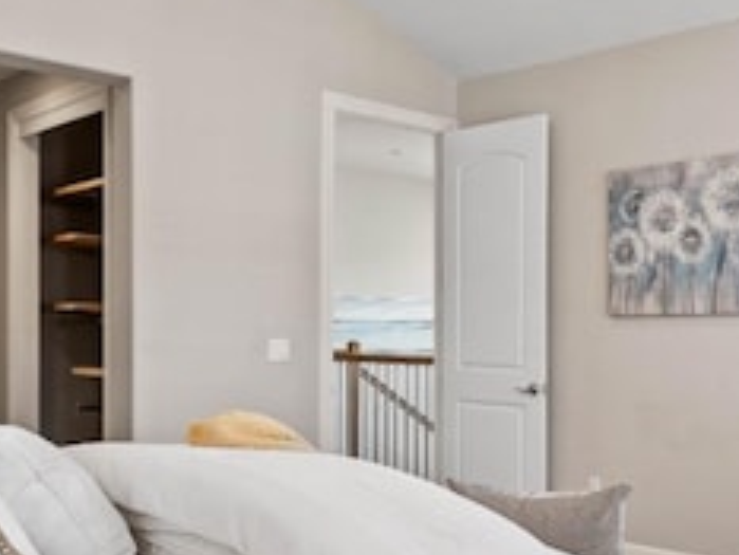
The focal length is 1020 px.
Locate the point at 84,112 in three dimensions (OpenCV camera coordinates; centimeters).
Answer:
(-128, -76, 522)

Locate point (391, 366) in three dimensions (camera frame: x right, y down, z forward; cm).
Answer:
(16, 54, 623)

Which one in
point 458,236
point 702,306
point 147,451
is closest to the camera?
point 147,451

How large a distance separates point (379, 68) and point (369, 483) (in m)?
3.69

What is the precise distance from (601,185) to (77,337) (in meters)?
3.12

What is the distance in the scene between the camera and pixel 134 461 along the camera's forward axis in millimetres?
2095

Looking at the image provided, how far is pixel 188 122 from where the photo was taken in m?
4.58

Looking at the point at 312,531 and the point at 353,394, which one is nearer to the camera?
the point at 312,531

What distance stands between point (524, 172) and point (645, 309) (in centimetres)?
94

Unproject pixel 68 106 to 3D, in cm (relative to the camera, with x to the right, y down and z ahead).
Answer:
(-140, -81, 539)

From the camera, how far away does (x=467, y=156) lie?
17.2 feet

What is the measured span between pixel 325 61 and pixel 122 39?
955 millimetres

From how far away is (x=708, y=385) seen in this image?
423 centimetres

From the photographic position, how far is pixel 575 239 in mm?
4867

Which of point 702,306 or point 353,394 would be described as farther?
point 353,394

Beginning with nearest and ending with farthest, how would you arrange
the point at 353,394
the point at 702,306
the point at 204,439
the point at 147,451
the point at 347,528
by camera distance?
the point at 347,528 → the point at 147,451 → the point at 204,439 → the point at 702,306 → the point at 353,394

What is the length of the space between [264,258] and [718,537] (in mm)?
2352

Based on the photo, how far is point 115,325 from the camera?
452 centimetres

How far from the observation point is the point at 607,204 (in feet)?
15.4

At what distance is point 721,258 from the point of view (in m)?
4.17

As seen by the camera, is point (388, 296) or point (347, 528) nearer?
point (347, 528)

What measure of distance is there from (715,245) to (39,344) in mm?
3669

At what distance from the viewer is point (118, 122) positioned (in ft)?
14.9
